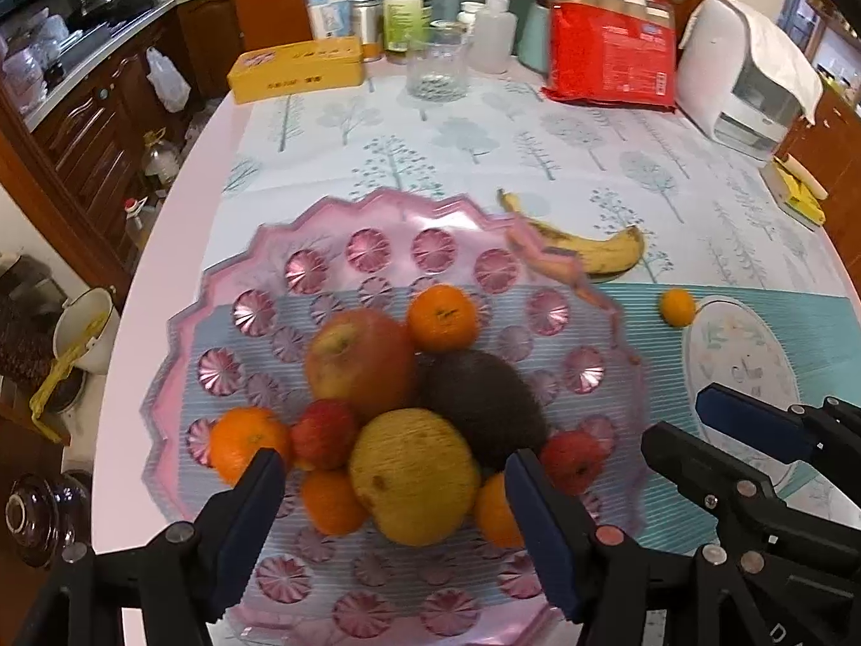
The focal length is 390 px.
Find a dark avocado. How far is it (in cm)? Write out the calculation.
Location: (472, 388)
Edge pixels: (436, 356), (528, 448)
Apparent size = sqrt((528 - 436)^2 + (448 - 356)^2) = 130 px
Real size ≈ 7.2 cm
Depth = focal length * real size / apparent size = 390 * 7.2 / 130 = 21.6 cm
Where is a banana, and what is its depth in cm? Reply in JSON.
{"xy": [613, 256], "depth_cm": 27.4}
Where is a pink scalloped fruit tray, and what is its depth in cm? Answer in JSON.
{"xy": [373, 606], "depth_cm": 16.6}
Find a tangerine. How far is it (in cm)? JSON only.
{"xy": [242, 431], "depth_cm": 18.0}
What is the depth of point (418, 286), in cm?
26.0
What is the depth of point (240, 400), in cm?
22.1
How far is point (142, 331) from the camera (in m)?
0.281
